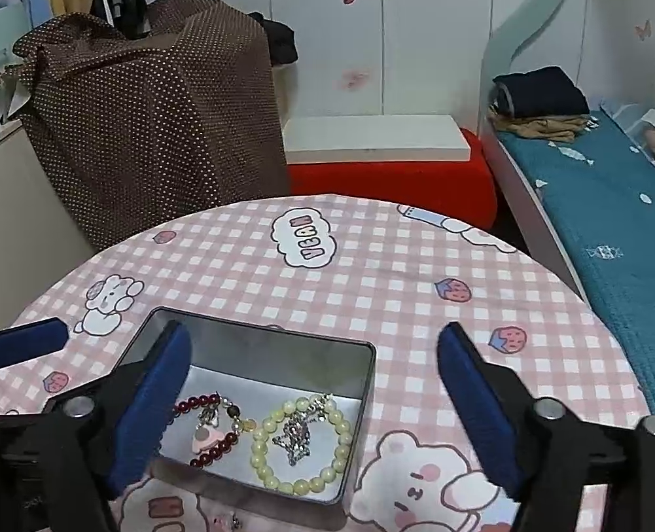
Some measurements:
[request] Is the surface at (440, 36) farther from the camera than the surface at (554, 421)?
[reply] yes
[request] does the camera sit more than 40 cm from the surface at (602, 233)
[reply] yes
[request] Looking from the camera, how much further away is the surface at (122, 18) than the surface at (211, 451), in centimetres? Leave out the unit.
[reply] 77.4
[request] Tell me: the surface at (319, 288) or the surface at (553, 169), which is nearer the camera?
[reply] surface at (319, 288)
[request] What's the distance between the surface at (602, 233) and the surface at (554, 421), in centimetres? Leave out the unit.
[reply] 93.1
